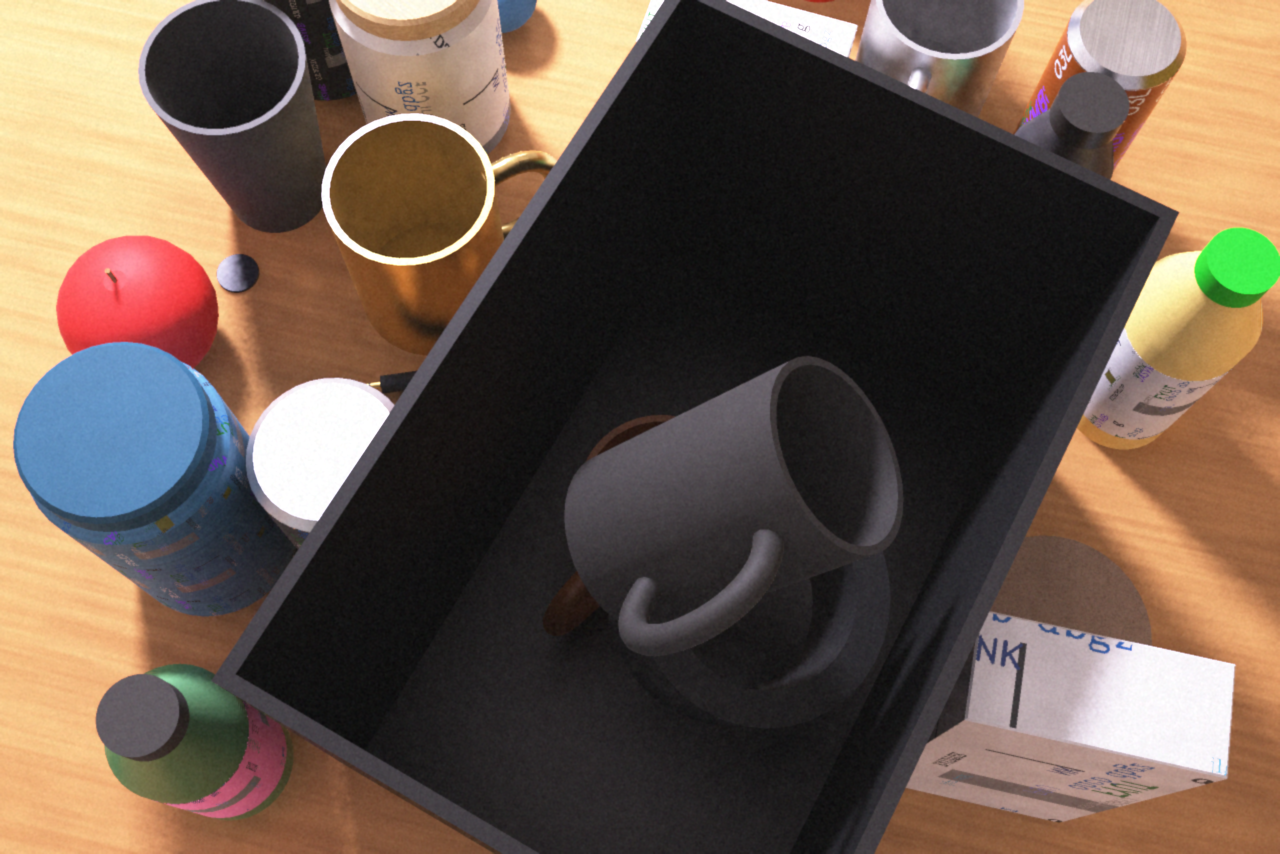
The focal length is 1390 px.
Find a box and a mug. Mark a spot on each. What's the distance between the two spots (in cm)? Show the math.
Box: pixel (1076, 723), depth ~ 45.8 cm
Mug: pixel (733, 504), depth ~ 43.5 cm
Difference in the image plane ~ 13.6 cm
Depth difference = 45.8 - 43.5 = 2.3 cm
Straight-line distance = sqrt(difference in the image plane**2 + depth difference**2) = sqrt(13.6**2 + 2.3**2) = 13.8 cm
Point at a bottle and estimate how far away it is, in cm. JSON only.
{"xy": [1182, 337], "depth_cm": 58.4}
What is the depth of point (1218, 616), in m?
0.661
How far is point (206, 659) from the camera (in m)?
0.647
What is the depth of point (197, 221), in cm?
72.6
